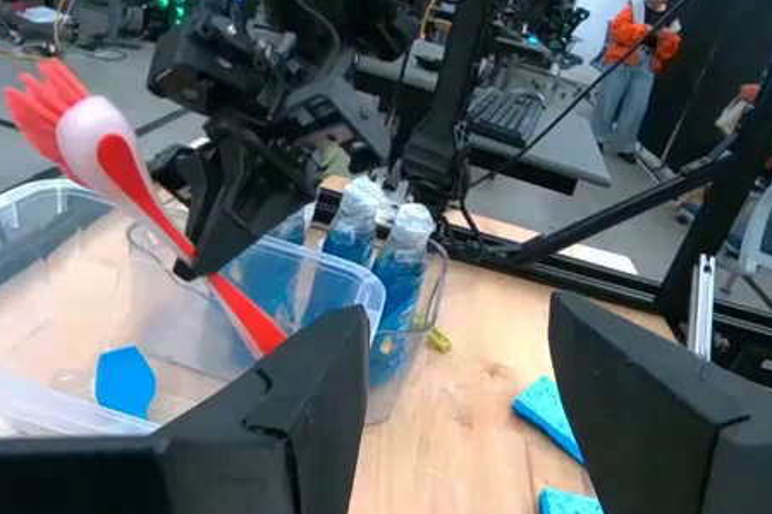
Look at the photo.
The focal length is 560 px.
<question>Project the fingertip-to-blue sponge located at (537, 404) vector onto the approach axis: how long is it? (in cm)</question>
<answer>32.7 centimeters</answer>
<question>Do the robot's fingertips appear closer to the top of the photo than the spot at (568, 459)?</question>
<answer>Yes</answer>
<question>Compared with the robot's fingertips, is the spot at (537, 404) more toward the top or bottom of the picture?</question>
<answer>Bottom</answer>
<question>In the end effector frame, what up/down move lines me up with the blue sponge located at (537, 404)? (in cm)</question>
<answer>Down by 28.5 centimeters</answer>
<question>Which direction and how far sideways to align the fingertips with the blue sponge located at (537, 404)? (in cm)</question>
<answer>Right by 11.4 centimeters</answer>
